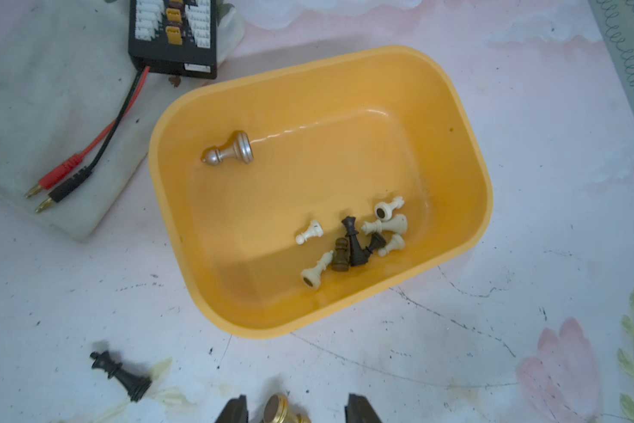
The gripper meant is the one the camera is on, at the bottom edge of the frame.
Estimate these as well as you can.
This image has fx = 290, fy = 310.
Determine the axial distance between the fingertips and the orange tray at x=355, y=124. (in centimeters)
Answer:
Looks like 24.3 cm.
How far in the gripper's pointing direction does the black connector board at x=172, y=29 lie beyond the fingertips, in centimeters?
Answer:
21.9 cm ahead.
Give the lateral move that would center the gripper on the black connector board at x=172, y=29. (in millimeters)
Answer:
Probably 100 mm left.
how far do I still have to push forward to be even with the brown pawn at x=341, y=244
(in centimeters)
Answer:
Around 17.1 cm to go.
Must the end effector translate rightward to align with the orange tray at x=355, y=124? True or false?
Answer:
true
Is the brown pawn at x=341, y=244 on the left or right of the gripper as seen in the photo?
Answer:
Confirmed: right.
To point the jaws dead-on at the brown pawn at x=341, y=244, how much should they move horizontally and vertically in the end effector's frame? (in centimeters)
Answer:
It's 3.9 cm right and 2.3 cm down in the gripper's frame.
